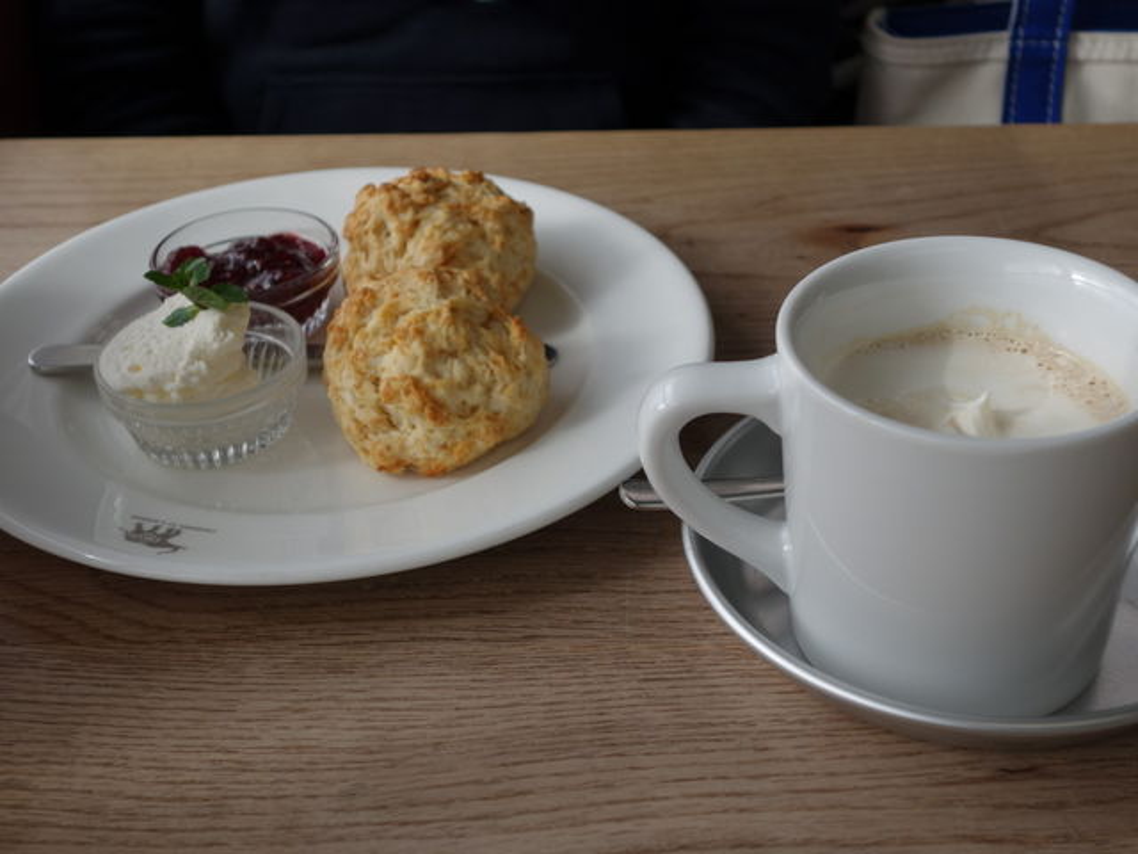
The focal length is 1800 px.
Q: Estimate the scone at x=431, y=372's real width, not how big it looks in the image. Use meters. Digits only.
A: 0.065
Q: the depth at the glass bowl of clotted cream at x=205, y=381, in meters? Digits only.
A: 0.532
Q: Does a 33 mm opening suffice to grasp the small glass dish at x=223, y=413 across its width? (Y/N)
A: N.
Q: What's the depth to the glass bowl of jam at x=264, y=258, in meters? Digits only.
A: 0.614
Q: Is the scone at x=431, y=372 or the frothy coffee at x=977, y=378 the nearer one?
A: frothy coffee
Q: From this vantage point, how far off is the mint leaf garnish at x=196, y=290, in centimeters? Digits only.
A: 54.0
